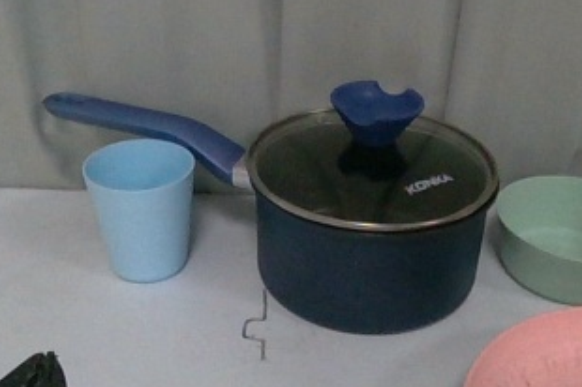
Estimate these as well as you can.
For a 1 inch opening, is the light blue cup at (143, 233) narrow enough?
nope
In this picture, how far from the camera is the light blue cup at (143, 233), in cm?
51.5 centimetres
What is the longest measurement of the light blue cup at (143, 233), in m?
0.103 metres
